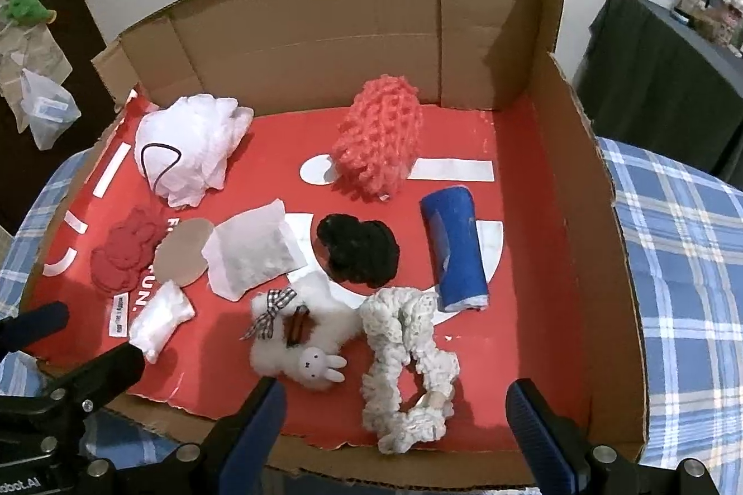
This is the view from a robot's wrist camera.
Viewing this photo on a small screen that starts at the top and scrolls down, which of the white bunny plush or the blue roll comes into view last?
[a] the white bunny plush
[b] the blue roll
[a]
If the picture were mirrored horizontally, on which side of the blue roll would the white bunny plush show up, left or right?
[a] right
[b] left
[a]
